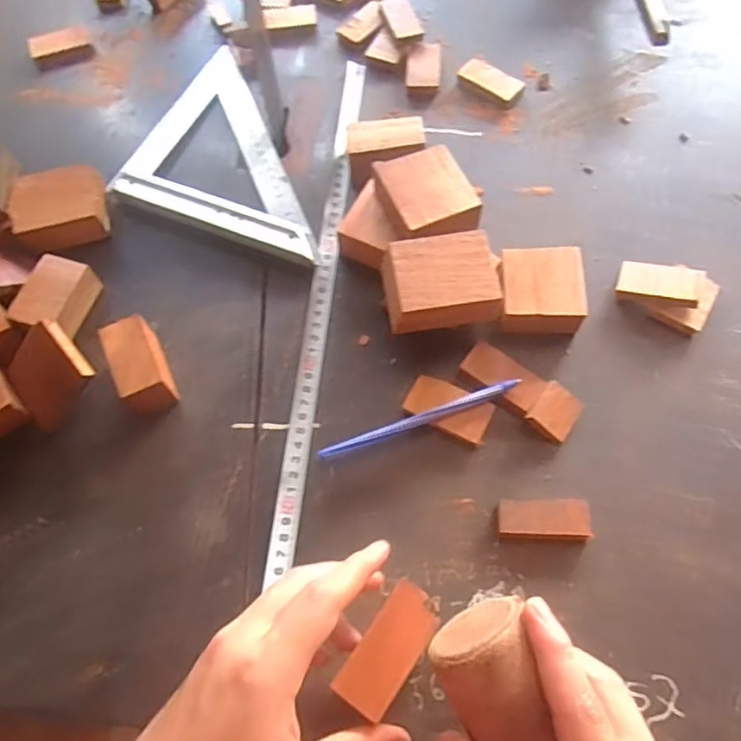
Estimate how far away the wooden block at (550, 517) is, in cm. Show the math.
Opposite edges: (495, 520), (591, 520)
Actual size: about 5.8 cm
Size in pixels = 591 - 495 = 96 px
Focal length: about 620 px
Distance = focal length * actual size / size in pixels = 620 * 5.8 / 96 = 37.5 cm
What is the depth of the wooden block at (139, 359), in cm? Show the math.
Opposite edges: (122, 318), (157, 414)
Actual size: about 6.8 cm
Size in pixels = sqrt((157 - 122)^2 + (414 - 318)^2) = 102 px
Distance = focal length * actual size / size in pixels = 620 * 6.8 / 102 = 41.3 cm
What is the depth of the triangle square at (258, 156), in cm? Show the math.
Opposite edges: (152, 129), (315, 261)
Actual size: about 17.4 cm
Size in pixels = sqrt((315 - 152)^2 + (261 - 129)^2) = 210 px
Distance = focal length * actual size / size in pixels = 620 * 17.4 / 210 = 51.4 cm
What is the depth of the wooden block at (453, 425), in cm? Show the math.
Opposite edges: (409, 390), (487, 428)
Actual size: about 5.8 cm
Size in pixels = sqrt((487 - 409)^2 + (428 - 390)^2) = 87 px
Distance = focal length * actual size / size in pixels = 620 * 5.8 / 87 = 41.3 cm
